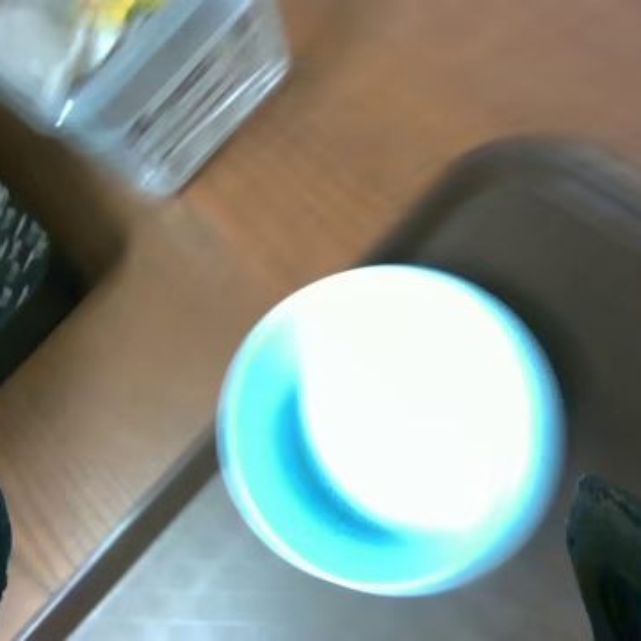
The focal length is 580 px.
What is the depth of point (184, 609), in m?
0.26
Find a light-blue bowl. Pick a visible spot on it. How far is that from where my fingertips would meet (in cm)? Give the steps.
Where the fingertips would meet: pixel (287, 530), depth ≈ 9.5 cm
Light-blue bowl: pixel (387, 559), depth ≈ 22.2 cm
Forward = object depth − fingertip depth = 22.2 − 9.5 = 12.7 cm
Right of the fingertips ≈ 3.8 cm
Down from the fingertips ≈ 5.8 cm
Distance = √(forward² + right² + down²) = √(12.7² + 3.8² + 5.8²) = 14.5 cm
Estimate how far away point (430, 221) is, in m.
0.28
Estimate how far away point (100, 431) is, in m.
0.30
